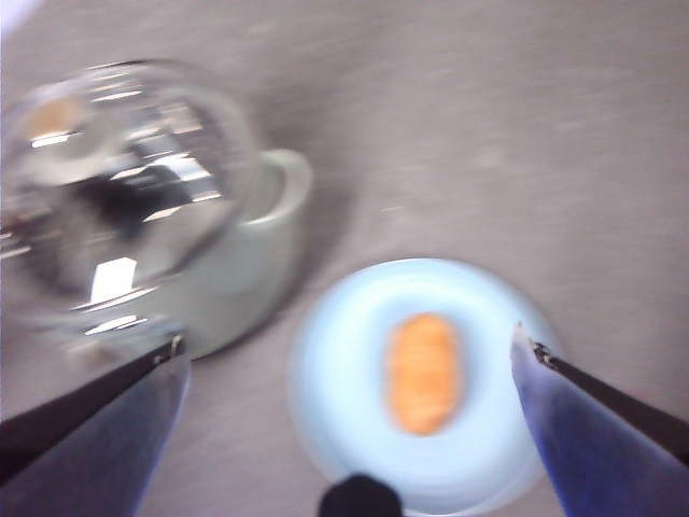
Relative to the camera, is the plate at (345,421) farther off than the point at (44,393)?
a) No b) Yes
a
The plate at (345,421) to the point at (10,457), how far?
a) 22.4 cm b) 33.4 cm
b
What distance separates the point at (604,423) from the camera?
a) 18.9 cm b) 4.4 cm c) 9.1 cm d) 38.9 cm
c
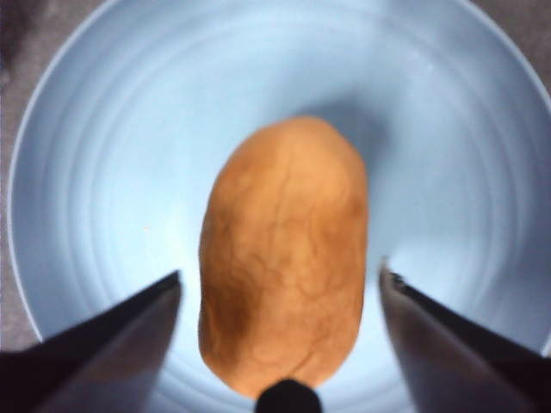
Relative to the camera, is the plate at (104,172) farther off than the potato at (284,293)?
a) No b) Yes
b
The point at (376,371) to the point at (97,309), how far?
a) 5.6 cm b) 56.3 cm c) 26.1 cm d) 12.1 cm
d
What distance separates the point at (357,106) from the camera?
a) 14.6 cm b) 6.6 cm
a
